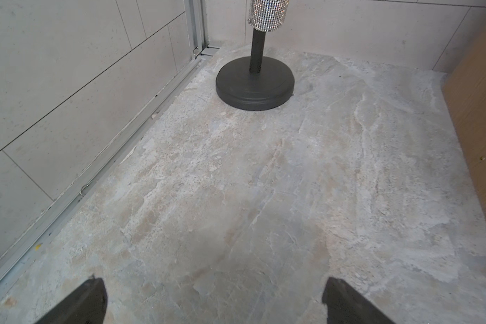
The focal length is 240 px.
do i go right to grab the black round stand at (x=254, y=81)? (Y/N) Y
To aim straight at the black round stand at (x=254, y=81), how far up or down in the gripper frame should the gripper travel (centimetres)? Leave out the unit. Positive means down. -1.7
How far ahead of the fingertips is the black round stand at (x=254, y=81), measured along the gripper's pointing direction (centimetres)? Leave out the unit. 27.3
